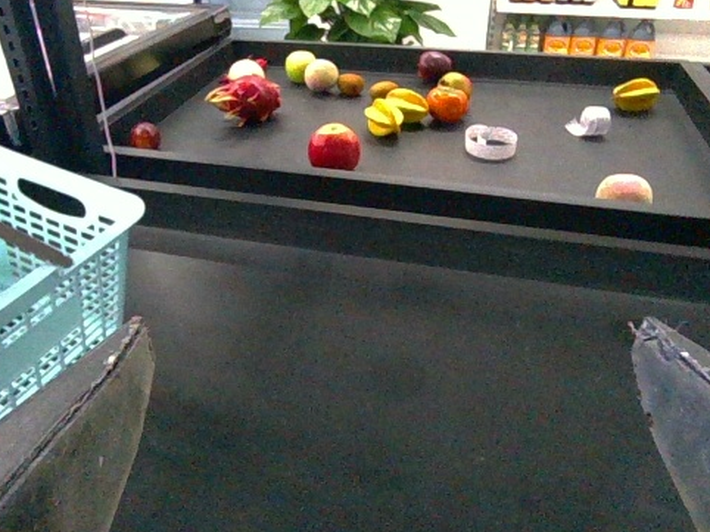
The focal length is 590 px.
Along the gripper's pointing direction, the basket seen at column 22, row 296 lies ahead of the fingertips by 26.9 cm.
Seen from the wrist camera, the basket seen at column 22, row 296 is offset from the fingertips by 24.3 cm to the left.
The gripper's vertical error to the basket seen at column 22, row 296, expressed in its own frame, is 21.5 cm down.
